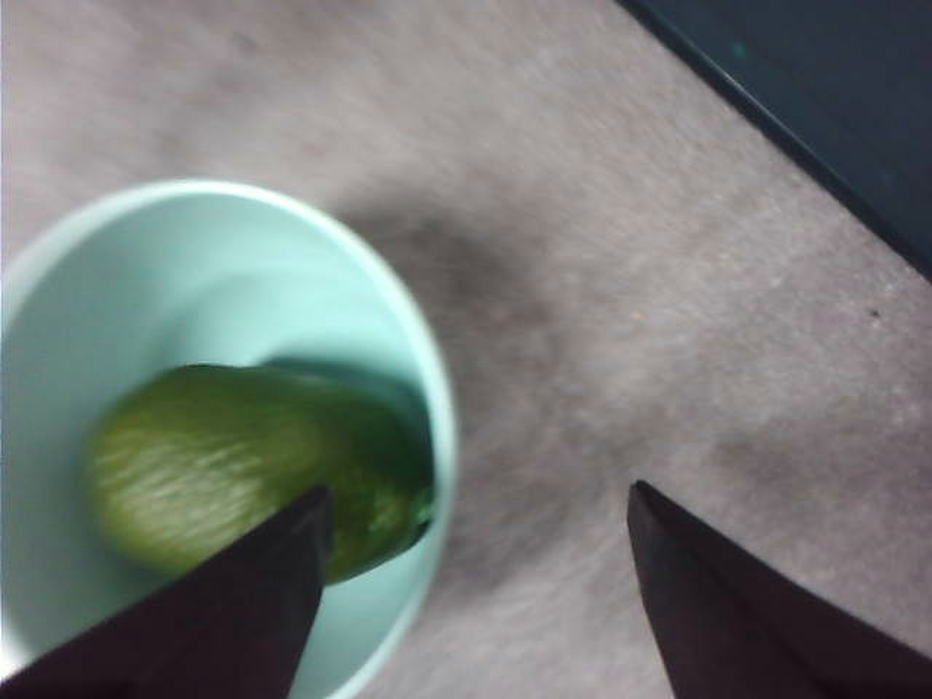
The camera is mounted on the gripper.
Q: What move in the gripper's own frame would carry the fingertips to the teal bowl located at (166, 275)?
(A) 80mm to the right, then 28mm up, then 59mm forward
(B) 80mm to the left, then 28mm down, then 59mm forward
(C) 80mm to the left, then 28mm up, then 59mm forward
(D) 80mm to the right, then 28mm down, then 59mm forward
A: (C)
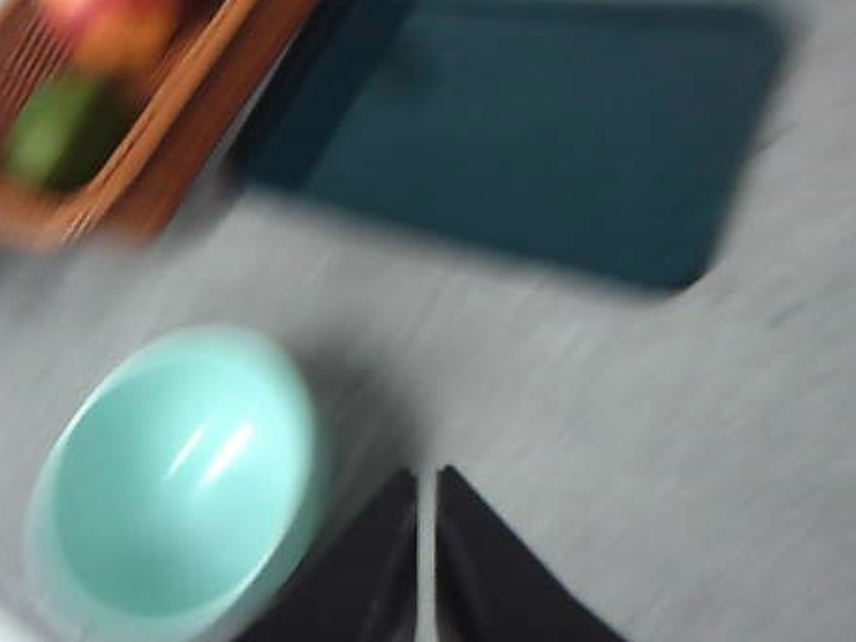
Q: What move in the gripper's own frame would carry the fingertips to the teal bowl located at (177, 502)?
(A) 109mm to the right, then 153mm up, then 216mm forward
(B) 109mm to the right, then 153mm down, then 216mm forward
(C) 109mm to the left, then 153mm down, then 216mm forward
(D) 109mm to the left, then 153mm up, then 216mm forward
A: (C)
